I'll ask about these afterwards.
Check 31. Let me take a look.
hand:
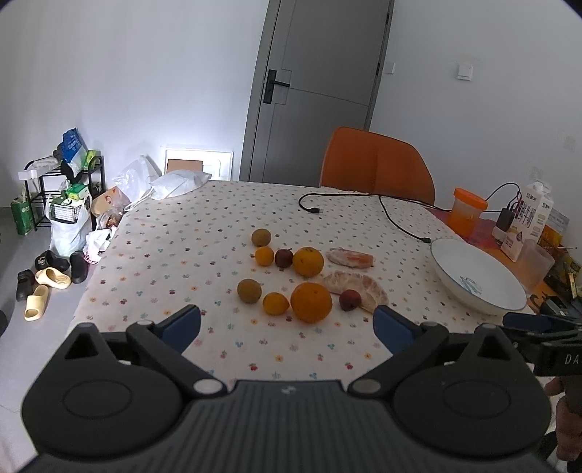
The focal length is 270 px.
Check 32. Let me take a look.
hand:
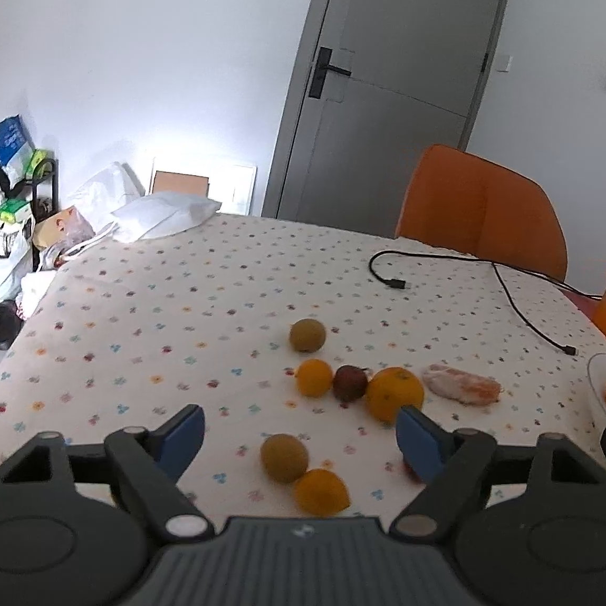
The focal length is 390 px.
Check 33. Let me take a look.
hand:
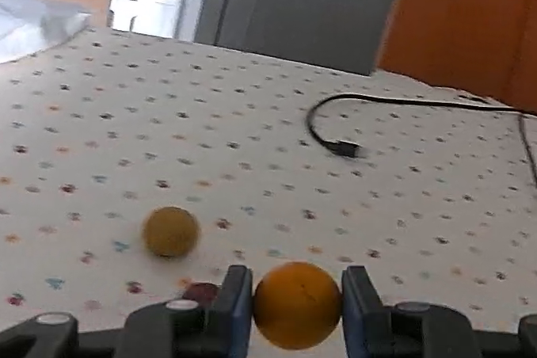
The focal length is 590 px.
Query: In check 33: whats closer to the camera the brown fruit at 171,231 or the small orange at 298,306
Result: The small orange, I think.
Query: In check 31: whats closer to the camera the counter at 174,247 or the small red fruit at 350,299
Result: That would be the small red fruit.
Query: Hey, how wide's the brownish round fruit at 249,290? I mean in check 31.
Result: I'd say 1.1 inches.
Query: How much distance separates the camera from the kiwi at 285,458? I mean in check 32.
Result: Approximately 7.8 inches.
